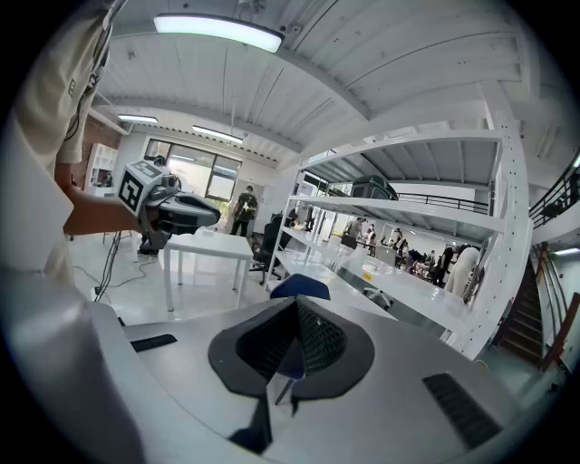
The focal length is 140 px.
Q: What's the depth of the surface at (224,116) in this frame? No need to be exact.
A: That's 85 inches.
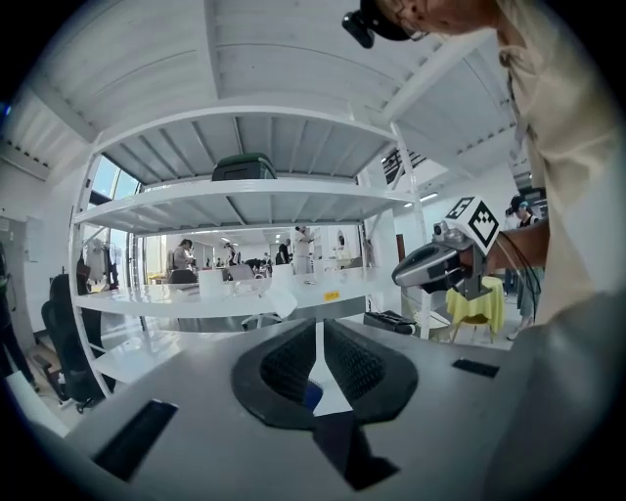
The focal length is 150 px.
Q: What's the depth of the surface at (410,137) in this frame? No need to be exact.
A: That's 63 inches.
